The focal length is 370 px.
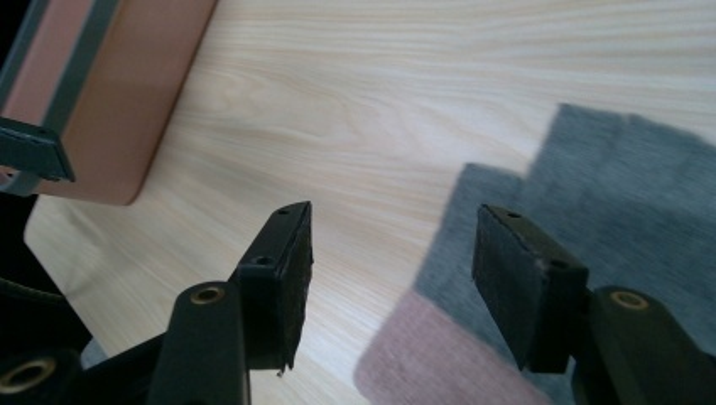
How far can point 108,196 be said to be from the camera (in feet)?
1.100

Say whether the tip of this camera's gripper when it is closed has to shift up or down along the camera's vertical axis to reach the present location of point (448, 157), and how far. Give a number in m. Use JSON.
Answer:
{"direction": "up", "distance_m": 0.029}

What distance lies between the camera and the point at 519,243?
78 millimetres

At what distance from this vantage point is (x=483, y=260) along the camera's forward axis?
9.6 cm

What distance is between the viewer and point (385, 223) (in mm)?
198

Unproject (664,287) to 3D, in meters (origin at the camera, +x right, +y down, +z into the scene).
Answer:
(0.103, 0.029, 0.123)

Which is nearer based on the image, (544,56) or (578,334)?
(578,334)

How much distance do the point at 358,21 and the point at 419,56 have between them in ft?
0.203

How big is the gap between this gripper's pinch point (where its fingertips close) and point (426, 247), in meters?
0.075

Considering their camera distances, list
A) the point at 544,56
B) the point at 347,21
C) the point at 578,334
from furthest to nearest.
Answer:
the point at 347,21, the point at 544,56, the point at 578,334

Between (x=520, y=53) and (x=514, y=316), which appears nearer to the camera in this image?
(x=514, y=316)

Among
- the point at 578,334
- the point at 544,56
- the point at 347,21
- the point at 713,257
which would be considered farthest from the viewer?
the point at 347,21

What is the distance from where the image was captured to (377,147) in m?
0.213

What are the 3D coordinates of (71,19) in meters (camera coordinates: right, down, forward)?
(-0.323, -0.207, 0.412)

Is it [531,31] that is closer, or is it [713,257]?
[713,257]

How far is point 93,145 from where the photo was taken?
1.000 ft

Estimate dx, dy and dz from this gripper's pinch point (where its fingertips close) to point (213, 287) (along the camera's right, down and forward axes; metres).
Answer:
(-0.036, 0.010, -0.043)

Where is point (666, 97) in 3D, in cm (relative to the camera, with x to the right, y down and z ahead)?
(12.0, -4.1, 14.2)

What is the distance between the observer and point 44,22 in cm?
39.7

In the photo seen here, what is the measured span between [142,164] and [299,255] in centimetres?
32.3

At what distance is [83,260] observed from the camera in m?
0.385

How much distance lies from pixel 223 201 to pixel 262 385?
134mm

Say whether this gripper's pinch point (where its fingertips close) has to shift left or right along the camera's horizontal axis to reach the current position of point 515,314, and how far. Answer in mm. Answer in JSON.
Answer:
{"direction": "right", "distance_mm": 25}

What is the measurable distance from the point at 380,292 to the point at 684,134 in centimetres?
14.1

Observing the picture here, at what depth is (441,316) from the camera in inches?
6.06

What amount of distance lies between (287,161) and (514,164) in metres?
0.146

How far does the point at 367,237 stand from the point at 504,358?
0.296ft
